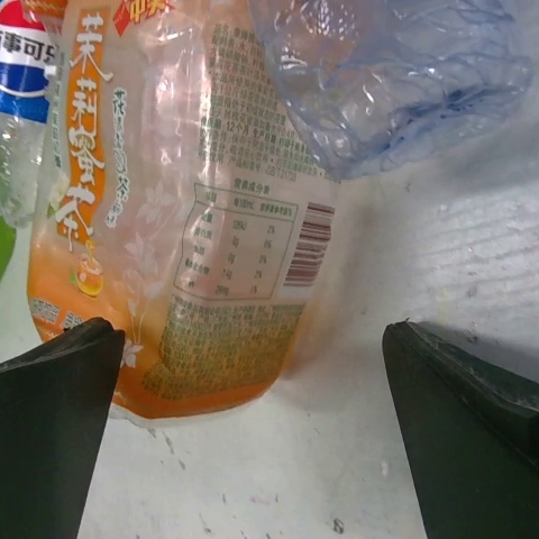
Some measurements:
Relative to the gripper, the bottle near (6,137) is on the left.
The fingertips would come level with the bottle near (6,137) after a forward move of 160 millimeters.
